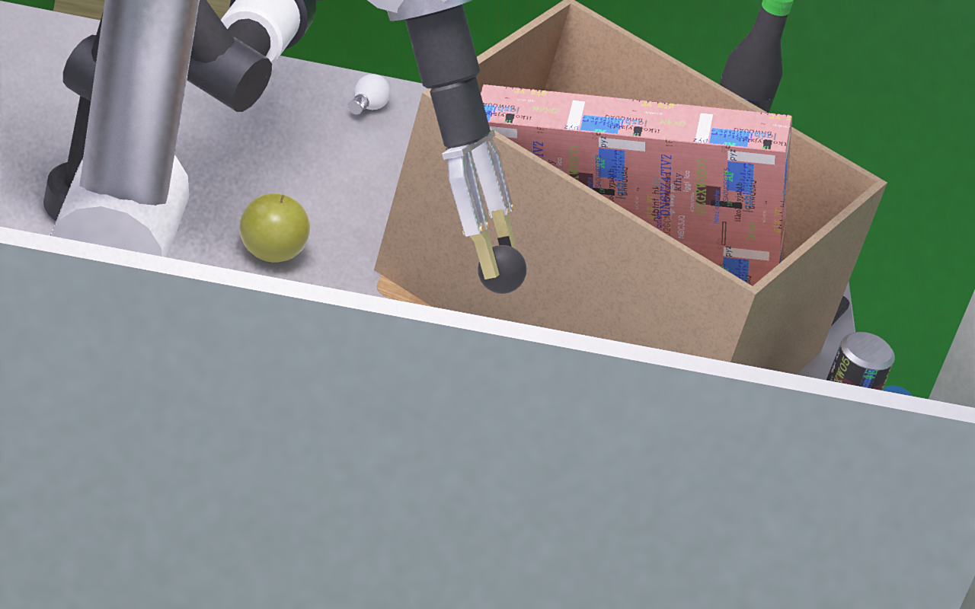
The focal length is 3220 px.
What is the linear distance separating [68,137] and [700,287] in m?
0.69

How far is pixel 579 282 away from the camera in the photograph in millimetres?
3033

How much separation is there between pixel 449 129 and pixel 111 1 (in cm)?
31.3

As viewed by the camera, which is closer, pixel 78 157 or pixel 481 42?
pixel 78 157

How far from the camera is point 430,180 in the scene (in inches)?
121.40

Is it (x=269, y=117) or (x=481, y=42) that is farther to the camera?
(x=481, y=42)

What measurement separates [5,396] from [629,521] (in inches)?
21.16

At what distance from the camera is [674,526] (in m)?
2.75

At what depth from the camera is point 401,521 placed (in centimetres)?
274.3

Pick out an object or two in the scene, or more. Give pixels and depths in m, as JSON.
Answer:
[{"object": "ball", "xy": [507, 270], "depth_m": 2.793}]

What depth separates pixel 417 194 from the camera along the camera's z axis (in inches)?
122.07

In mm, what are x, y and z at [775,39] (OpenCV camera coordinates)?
(297, -274, 3326)

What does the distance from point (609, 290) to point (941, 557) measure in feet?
1.44

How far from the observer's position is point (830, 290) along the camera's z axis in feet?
10.31

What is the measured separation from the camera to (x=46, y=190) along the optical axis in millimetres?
3120

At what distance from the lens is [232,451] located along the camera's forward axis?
2.69 meters

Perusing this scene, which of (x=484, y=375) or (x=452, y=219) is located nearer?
(x=484, y=375)

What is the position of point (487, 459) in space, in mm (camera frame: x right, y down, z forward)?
(0, 130, 2699)
